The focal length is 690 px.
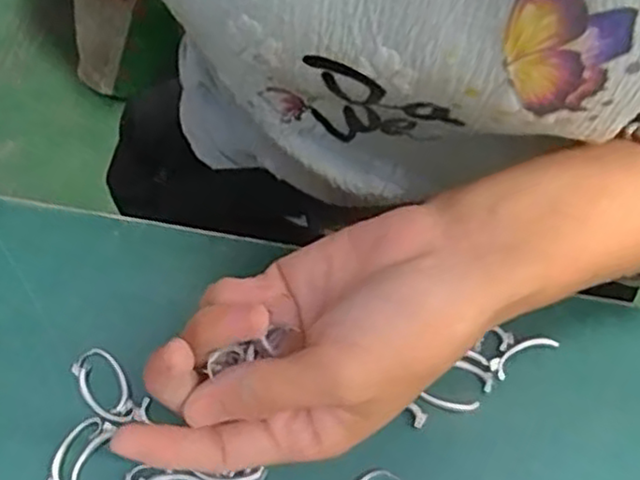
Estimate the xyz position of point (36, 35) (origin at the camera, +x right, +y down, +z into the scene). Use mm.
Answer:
(-538, -390, 1285)

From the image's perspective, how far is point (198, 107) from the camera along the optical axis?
445 mm

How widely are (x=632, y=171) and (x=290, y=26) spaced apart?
137 mm

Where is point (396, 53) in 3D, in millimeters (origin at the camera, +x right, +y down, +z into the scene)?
(25, -62, 235)

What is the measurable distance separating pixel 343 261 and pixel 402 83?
65 mm

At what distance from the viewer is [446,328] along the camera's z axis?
0.218 m

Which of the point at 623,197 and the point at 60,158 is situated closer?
the point at 623,197

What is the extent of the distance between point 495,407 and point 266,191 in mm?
218

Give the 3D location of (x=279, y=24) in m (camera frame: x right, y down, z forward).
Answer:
(-0.014, -0.073, 0.237)

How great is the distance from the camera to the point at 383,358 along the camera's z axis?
212mm

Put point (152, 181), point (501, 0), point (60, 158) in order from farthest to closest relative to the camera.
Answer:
point (60, 158) → point (152, 181) → point (501, 0)

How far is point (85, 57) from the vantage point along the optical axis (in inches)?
46.24

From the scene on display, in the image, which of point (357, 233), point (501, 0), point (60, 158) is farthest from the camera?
point (60, 158)

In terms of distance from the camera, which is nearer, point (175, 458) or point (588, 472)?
point (175, 458)

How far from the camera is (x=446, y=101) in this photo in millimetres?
249

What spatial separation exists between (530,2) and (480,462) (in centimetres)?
17.3

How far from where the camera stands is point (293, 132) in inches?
11.93

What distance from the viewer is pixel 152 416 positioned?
27.1 cm

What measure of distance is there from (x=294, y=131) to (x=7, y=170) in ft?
3.012

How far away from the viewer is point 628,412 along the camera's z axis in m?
0.295

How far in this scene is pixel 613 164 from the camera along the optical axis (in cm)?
26.7

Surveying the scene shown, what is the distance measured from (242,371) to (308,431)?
0.032m

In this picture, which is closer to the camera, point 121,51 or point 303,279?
point 303,279
